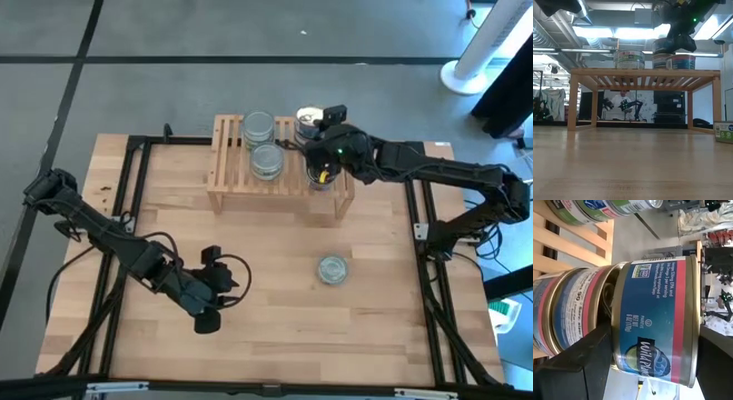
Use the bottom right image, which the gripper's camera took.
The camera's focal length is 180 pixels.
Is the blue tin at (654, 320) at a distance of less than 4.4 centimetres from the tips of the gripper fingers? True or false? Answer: True
